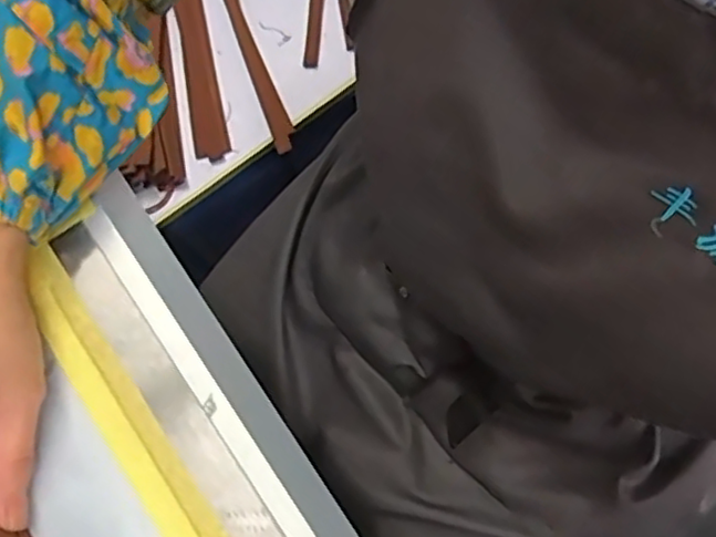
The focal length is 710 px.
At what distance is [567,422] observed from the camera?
49.0cm

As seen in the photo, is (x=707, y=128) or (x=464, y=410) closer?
(x=707, y=128)

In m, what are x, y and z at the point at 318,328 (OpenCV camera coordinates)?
(-0.034, 0.051, 0.616)

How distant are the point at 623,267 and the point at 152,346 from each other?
22.1 centimetres

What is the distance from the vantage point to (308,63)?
2.551 feet

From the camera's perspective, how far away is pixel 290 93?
0.764 m

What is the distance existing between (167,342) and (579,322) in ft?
0.637

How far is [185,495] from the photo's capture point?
32.7cm

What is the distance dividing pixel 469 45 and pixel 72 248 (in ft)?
0.762

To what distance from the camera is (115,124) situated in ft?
1.174

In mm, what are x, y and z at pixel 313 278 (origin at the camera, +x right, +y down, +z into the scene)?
(-36, 8, 596)

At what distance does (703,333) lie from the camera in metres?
0.254

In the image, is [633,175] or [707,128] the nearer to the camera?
[707,128]

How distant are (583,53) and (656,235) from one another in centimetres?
7.0

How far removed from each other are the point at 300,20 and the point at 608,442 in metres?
0.563

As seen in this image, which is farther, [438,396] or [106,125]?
[438,396]

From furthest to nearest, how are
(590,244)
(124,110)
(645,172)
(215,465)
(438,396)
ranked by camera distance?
(438,396) → (124,110) → (215,465) → (590,244) → (645,172)

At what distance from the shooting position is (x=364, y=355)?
0.622 metres

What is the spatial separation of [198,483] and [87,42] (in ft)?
0.724

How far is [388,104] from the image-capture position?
1.062ft

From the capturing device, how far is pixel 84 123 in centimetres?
34.7

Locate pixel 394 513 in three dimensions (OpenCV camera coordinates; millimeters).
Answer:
(30, 194, 578)

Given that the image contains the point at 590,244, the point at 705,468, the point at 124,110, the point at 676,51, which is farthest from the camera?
the point at 705,468
